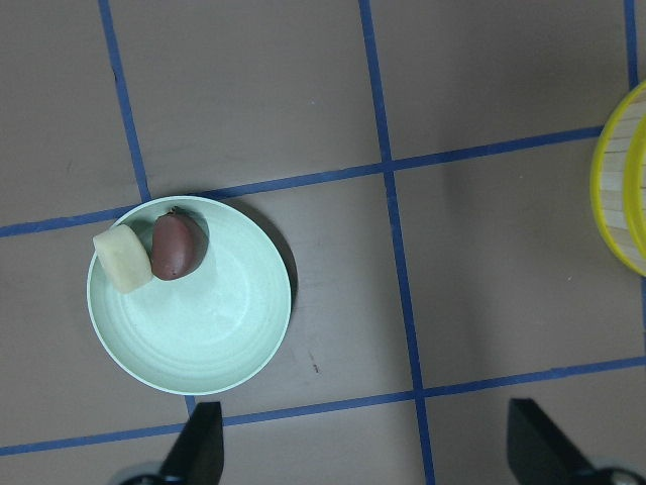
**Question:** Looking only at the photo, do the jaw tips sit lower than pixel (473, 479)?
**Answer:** No

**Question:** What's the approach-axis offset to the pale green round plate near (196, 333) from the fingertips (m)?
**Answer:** About 0.322m

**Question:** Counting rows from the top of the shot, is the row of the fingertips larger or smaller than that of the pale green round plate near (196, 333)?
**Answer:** Larger

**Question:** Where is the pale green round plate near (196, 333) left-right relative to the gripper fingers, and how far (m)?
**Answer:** Left: 0.150m

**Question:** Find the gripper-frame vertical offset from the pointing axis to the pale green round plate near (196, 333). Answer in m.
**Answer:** Down: 0.073m

